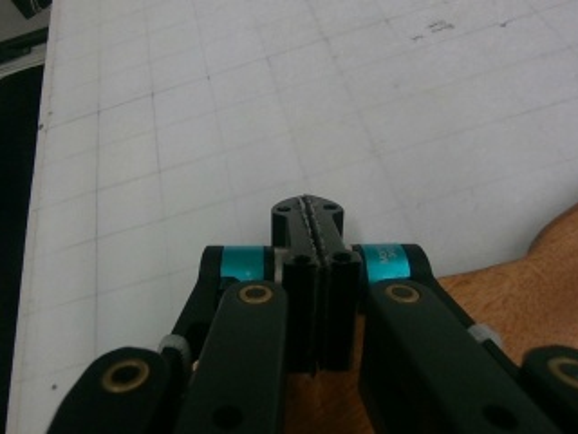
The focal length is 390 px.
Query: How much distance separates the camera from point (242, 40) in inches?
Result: Looks like 6.2 inches.
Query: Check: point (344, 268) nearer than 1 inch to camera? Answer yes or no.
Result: No.
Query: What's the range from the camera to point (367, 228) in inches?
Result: That's 4.3 inches.
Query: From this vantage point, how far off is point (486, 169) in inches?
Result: I'd say 4.4 inches.
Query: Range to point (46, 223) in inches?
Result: The depth is 5.1 inches.
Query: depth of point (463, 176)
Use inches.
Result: Looks like 4.4 inches.
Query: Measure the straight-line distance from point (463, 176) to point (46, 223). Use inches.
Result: I get 5.3 inches.
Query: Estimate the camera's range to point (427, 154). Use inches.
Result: Roughly 4.6 inches.
